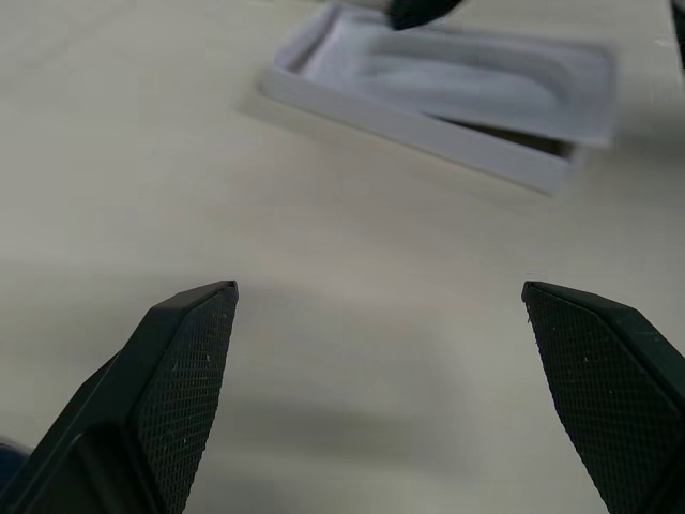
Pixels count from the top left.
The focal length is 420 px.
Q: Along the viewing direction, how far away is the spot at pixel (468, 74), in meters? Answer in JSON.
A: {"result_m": 0.253}
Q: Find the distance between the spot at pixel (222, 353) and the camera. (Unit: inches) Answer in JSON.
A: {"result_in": 3.5}
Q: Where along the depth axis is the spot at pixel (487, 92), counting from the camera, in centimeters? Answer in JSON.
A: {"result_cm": 24.2}
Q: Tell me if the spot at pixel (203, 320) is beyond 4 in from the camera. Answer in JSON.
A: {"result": false}
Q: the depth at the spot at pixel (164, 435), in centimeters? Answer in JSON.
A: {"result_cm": 6.2}
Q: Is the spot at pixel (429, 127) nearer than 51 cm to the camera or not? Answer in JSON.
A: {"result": true}
